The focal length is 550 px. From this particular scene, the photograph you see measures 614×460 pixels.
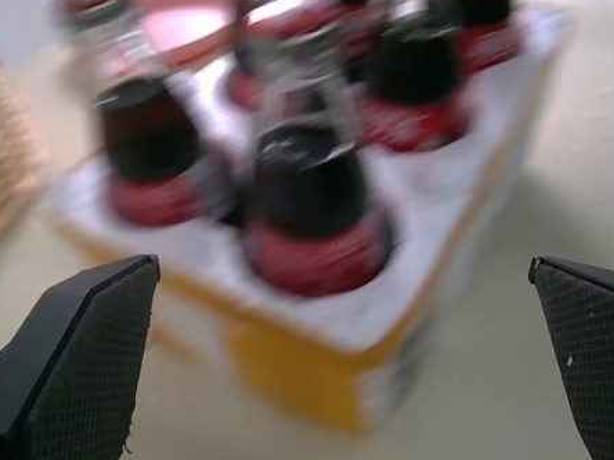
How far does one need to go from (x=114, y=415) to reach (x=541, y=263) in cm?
7.7

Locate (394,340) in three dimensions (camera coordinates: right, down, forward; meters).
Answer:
(0.026, 0.033, 0.165)

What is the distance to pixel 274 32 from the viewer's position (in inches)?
6.23

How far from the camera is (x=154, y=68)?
0.676 ft

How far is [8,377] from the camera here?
61 millimetres

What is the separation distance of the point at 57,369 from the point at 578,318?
0.252ft

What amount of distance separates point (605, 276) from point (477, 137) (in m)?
0.139

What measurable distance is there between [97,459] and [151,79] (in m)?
0.160

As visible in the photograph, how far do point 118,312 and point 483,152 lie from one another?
0.162m

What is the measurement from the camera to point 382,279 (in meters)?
0.175

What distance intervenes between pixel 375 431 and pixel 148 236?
12.4cm

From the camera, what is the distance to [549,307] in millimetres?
98

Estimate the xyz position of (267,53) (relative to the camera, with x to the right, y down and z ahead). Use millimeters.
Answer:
(-12, -52, 161)

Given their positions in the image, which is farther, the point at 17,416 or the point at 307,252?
the point at 307,252

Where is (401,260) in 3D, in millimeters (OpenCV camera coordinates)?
(31, 10, 179)

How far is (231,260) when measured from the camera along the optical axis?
189 millimetres

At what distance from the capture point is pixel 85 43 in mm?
202

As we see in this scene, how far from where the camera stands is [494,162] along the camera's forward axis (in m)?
0.213

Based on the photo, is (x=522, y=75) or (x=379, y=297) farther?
(x=522, y=75)

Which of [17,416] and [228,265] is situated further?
[228,265]

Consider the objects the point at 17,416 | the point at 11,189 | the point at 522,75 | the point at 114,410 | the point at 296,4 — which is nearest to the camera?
the point at 17,416

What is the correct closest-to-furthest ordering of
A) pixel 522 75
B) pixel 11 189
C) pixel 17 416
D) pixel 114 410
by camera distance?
1. pixel 17 416
2. pixel 114 410
3. pixel 522 75
4. pixel 11 189

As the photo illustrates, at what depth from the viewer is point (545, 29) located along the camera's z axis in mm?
260
